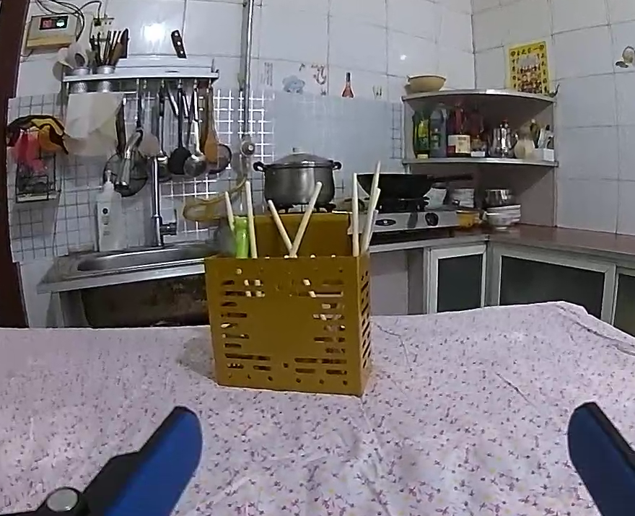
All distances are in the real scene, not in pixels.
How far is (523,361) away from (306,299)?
0.24 meters

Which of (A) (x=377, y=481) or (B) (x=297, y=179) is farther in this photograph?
(B) (x=297, y=179)

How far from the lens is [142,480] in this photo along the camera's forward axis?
0.258 ft

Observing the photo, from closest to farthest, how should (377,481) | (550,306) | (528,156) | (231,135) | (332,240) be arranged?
(377,481), (332,240), (550,306), (231,135), (528,156)

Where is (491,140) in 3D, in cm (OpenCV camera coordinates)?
(81.1, -56.8, 194.1)

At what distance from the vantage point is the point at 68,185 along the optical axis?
1.45m

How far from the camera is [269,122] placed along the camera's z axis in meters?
1.78

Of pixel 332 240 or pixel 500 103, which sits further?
pixel 500 103

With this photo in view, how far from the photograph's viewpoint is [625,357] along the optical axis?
1.312ft

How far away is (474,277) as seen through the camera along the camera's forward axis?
1.64 metres

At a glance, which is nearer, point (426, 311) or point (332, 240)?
point (332, 240)

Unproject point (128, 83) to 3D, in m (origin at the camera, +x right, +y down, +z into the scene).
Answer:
(-0.705, -0.632, 1.434)

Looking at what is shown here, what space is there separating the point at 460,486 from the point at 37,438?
0.35m

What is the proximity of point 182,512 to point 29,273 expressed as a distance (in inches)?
61.15

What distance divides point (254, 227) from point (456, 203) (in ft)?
5.83

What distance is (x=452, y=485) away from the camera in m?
0.25

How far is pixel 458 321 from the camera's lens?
0.60m

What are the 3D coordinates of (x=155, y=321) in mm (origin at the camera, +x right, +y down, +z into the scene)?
(-457, 171, 1179)

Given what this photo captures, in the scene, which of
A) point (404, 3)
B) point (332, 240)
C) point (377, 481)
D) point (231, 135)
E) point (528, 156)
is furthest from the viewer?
point (404, 3)

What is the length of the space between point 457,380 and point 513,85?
2.16m

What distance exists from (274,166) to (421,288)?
0.66 meters

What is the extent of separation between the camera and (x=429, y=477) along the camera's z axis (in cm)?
26.2

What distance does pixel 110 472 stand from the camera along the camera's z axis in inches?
3.04
